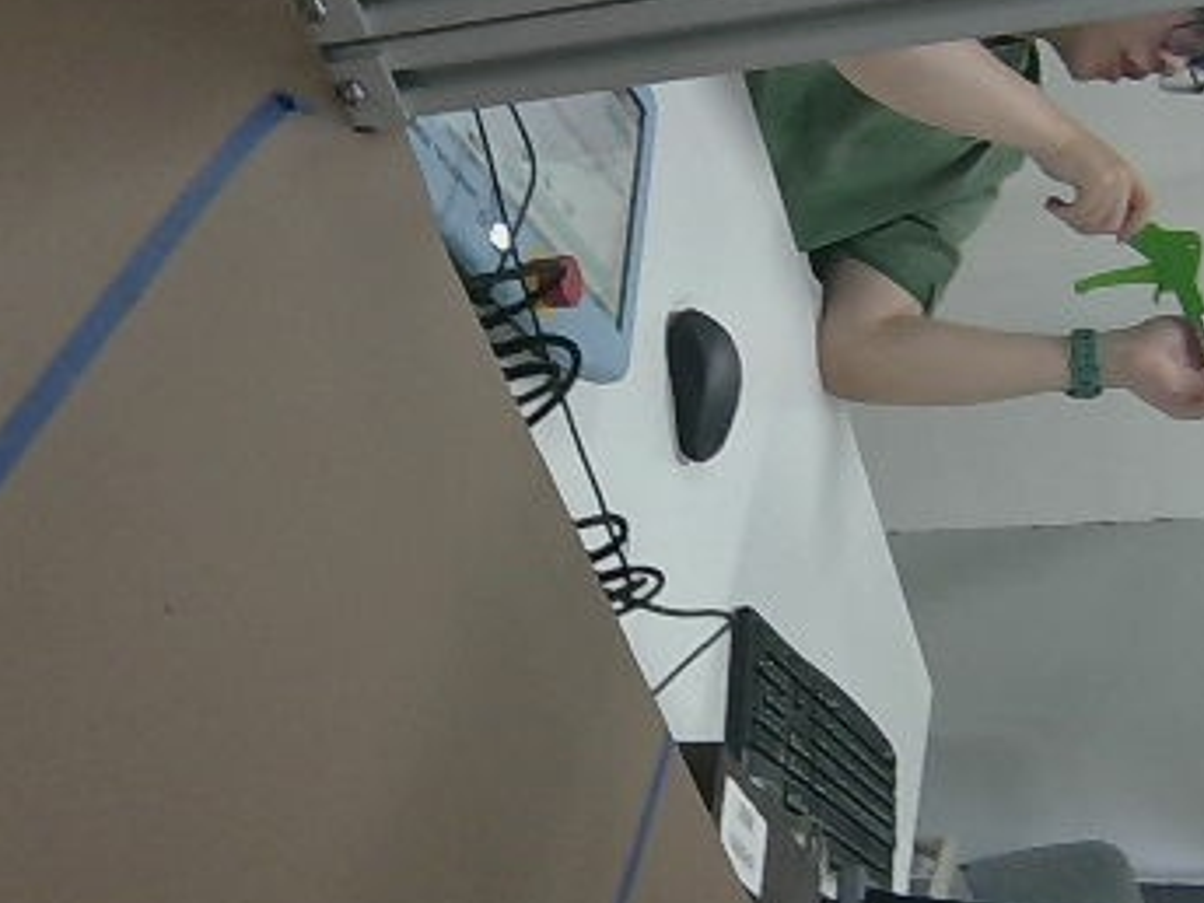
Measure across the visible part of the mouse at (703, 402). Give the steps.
True span ≈ 9.3 cm
Edge pixels: (703, 316), (703, 460)
Span in pixels = 460 - 316 = 144 px
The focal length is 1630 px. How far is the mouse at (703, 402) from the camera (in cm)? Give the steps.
Depth = focal length * true span / span in pixels = 1630 * 9.3 / 144 = 105.3 cm
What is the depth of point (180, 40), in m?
0.485
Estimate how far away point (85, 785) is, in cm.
42.3
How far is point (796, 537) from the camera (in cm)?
120.8
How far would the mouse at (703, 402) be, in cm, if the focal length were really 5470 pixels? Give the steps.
Depth = focal length * true span / span in pixels = 5470 * 9.3 / 144 = 353.3 cm
